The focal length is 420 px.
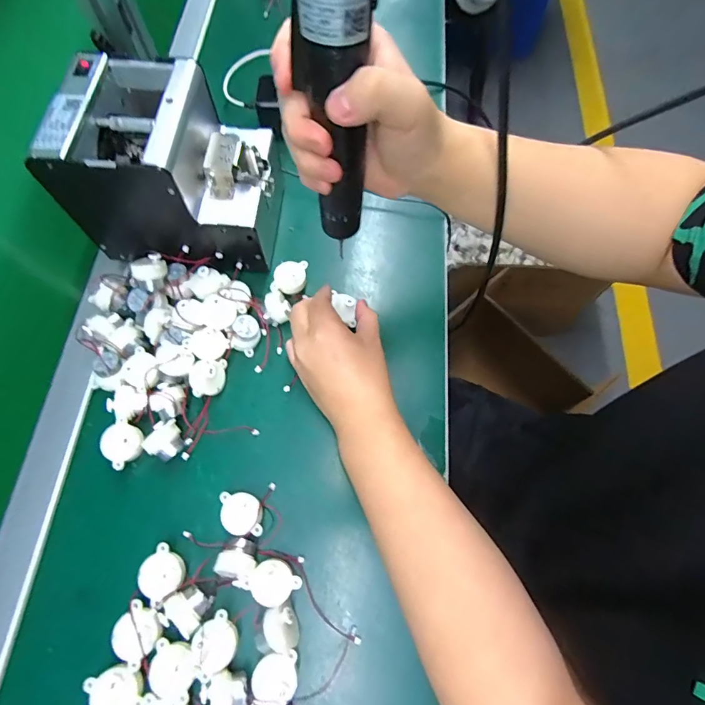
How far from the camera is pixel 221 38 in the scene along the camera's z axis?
2.157ft

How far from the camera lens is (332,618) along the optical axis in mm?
343

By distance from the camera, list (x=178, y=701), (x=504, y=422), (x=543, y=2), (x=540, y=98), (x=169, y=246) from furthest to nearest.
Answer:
(x=540, y=98) > (x=543, y=2) > (x=504, y=422) > (x=169, y=246) > (x=178, y=701)

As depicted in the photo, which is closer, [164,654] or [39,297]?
[164,654]

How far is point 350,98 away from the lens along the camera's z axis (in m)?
0.22

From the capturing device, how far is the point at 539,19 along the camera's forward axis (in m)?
1.63

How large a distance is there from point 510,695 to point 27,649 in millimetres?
359

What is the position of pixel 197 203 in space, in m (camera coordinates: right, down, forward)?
(-0.141, -0.135, 0.379)

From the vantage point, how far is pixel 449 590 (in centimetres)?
28.6

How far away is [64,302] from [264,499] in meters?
0.78

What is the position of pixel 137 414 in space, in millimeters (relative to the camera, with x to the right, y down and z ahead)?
(-198, 57, 384)

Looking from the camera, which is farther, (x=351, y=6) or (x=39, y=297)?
(x=39, y=297)

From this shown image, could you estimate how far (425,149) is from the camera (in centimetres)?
26.4

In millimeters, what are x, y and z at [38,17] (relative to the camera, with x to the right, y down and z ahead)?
(-533, -568, 710)

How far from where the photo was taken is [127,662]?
12.21 inches

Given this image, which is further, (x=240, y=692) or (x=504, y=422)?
(x=504, y=422)

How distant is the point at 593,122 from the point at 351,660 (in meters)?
2.18

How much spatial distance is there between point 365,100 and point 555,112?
2.49 m

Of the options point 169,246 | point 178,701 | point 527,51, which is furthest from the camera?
point 527,51

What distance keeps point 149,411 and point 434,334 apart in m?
0.33

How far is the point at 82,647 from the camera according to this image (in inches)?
12.97

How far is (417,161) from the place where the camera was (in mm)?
272

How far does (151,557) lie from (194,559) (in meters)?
0.03
